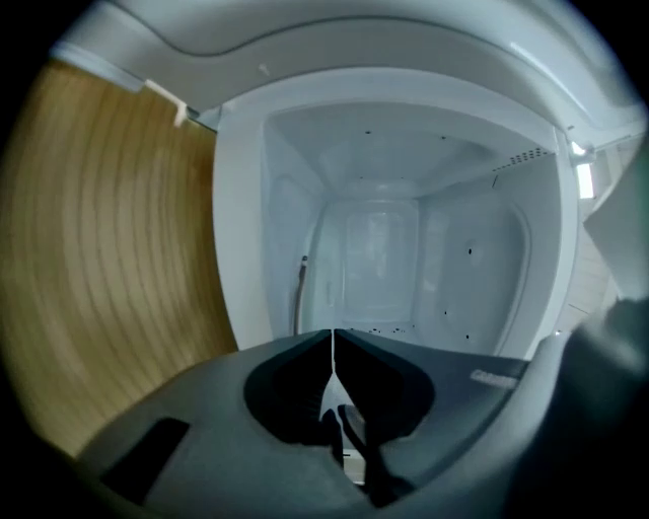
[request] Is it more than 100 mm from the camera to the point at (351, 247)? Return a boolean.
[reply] true
